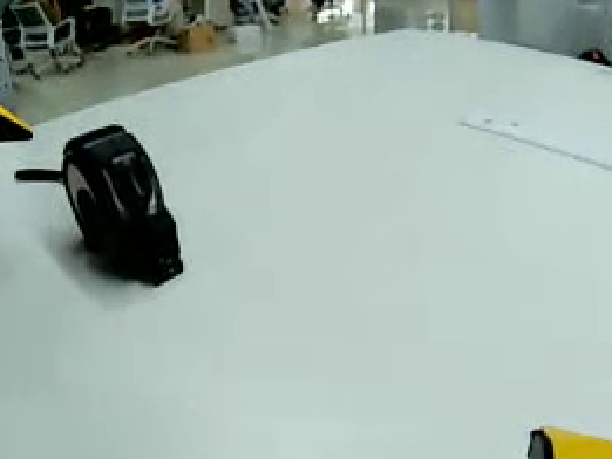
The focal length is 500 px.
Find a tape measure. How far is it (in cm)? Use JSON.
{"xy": [120, 202], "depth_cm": 29.7}
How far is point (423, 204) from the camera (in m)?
0.367
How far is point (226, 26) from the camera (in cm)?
495.2
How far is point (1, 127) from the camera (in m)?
0.312
